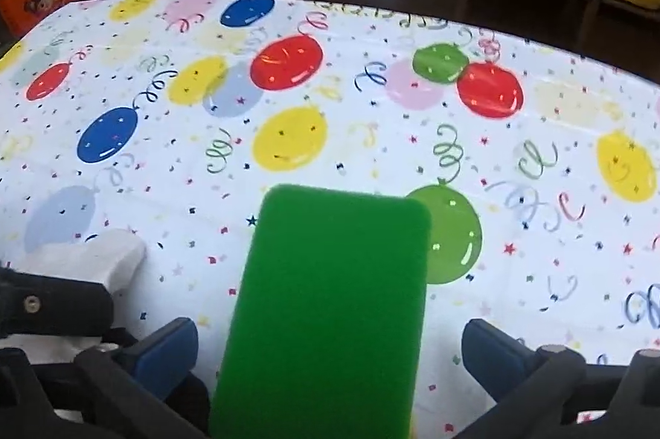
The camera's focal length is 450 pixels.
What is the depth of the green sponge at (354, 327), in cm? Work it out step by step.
Physical size: about 6.6 cm
Edges: (234, 313), (420, 335)
Size in pixels = sqrt((420 - 234)^2 + (335 - 313)^2) = 187 px
Depth = focal length * physical size / size in pixels = 450 * 6.6 / 187 = 15.9 cm
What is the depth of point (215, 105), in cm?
25.0
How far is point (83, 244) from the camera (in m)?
0.201
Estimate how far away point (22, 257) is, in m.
0.207
